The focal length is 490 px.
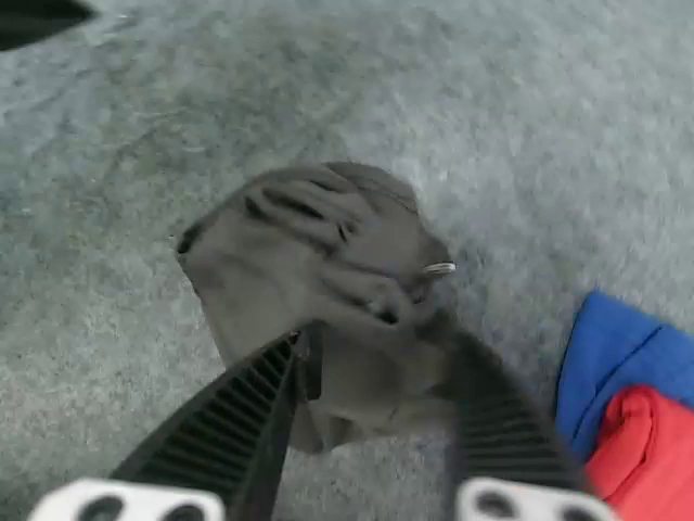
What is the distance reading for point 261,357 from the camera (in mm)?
114

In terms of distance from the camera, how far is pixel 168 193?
0.799ft

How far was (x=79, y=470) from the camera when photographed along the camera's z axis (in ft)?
0.78

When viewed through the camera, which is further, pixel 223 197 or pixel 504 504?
pixel 223 197

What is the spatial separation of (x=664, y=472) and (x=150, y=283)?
10.59 inches

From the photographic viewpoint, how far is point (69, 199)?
0.769 feet

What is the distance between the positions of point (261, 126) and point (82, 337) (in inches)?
5.34

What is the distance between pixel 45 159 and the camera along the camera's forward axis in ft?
0.76

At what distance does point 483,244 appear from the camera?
28.0cm

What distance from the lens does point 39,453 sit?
0.23 m

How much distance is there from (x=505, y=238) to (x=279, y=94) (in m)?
0.15

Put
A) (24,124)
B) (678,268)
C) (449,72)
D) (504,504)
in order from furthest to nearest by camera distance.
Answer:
1. (678,268)
2. (449,72)
3. (24,124)
4. (504,504)

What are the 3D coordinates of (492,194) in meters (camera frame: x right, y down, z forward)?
(0.077, -0.038, 0.281)

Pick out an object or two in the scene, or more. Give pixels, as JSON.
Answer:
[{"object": "olive shirt", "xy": [325, 261]}]

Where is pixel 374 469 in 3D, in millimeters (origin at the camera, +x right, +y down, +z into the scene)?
(9, 115, 271)

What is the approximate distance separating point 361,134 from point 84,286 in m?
0.16

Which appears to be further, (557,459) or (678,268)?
(678,268)

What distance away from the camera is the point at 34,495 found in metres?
0.23
